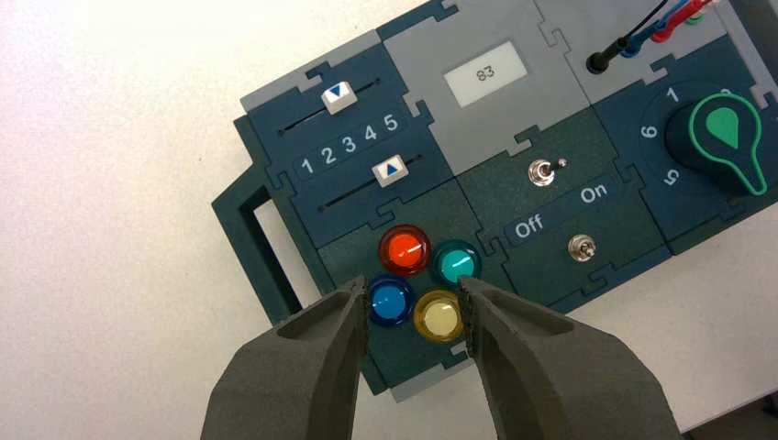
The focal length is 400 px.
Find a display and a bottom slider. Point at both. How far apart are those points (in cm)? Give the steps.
Display: at (485, 74), depth ≈ 25.6 cm
Bottom slider: at (389, 170), depth ≈ 24.7 cm
Difference across the image ≈ 8.9 cm
Depth difference = 25.6 - 24.7 = 0.9 cm
Distance = sqrt(difference across the image^2 + depth difference^2) = sqrt(8.9^2 + 0.9^2) = 8.9 cm
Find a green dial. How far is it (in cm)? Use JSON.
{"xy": [725, 137], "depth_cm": 23.1}
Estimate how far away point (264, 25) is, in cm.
34.8
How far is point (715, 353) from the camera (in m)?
0.32
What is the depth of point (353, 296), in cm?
11.4
